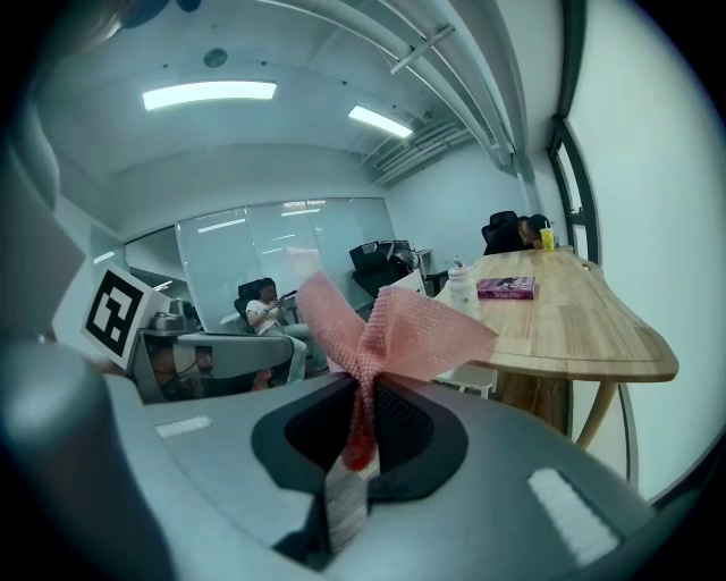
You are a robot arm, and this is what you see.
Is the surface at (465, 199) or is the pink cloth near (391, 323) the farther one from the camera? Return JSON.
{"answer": "surface at (465, 199)"}

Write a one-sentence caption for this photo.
A gripper holds a pink cloth in an office where two people are seated in the background.

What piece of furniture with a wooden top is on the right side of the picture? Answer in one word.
Table

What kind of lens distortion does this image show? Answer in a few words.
Strong fisheye distortion

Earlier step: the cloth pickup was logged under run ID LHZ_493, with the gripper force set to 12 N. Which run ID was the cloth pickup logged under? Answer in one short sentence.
The cloth pickup was logged under run ID LHZ_493.

